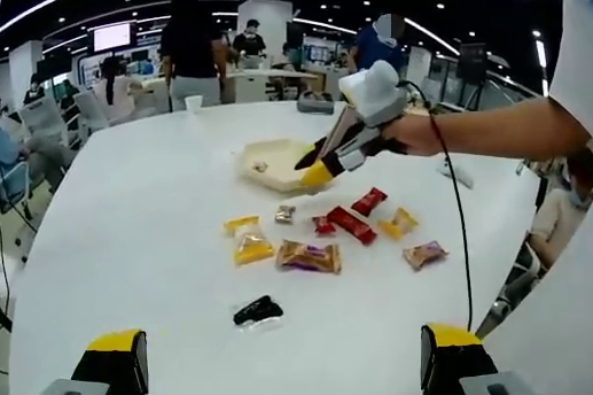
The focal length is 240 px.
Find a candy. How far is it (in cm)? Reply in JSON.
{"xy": [337, 216], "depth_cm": 38.5}
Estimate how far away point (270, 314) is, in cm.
24.9
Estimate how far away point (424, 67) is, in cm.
438.9
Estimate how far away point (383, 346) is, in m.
0.223
